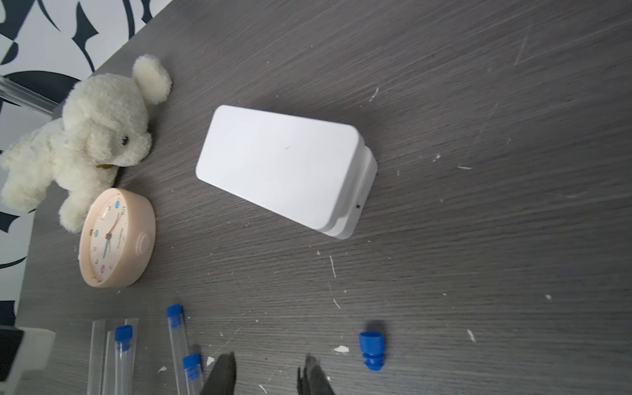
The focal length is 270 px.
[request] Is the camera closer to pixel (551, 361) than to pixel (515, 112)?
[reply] yes
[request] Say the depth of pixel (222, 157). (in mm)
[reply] 223 millimetres
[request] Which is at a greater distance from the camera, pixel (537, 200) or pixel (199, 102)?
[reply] pixel (199, 102)
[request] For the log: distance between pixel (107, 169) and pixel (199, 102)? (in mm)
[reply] 167 millimetres
